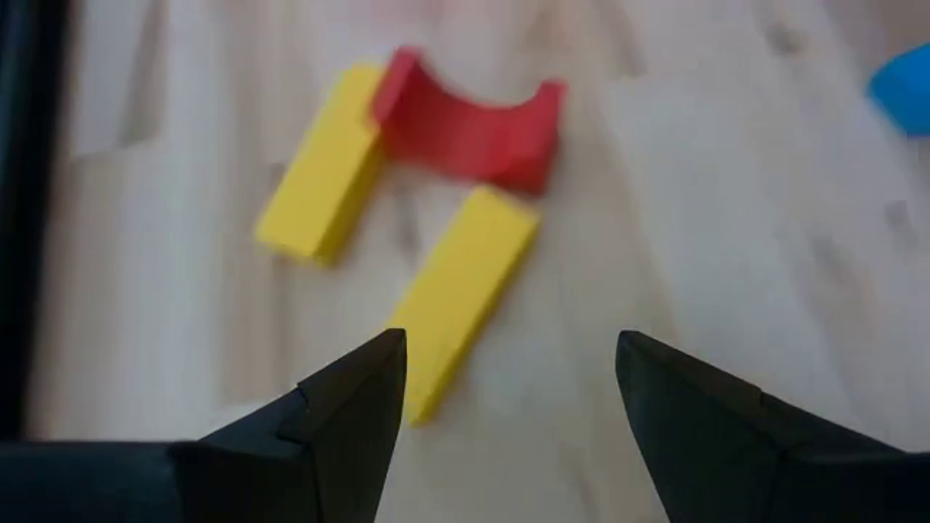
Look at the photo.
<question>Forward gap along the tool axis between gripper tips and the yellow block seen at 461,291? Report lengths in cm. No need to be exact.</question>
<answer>4</answer>
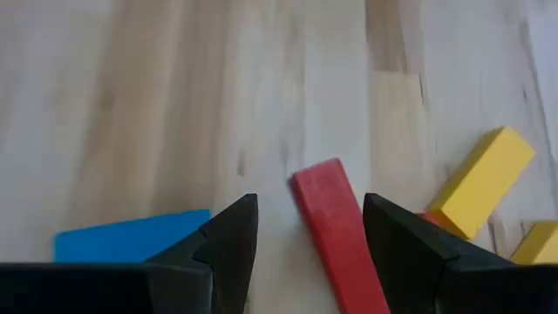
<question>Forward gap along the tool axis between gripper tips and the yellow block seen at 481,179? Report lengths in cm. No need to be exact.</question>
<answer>6</answer>
